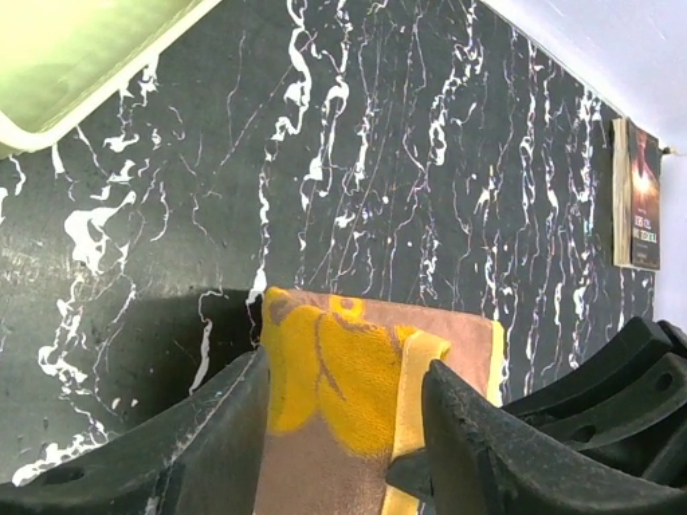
range to the pale green basket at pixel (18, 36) from gripper tips:
301 mm
gripper lateral delta to the yellow-brown towel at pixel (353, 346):
Right 3 mm
